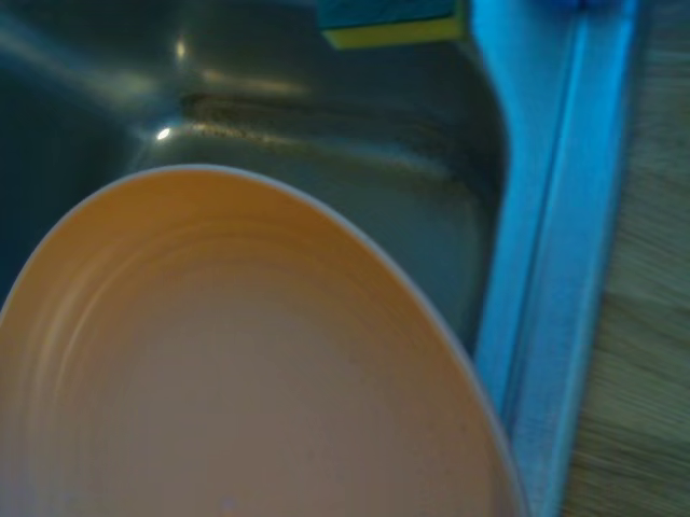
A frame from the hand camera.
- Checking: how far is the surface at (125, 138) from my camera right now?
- 21.5 inches
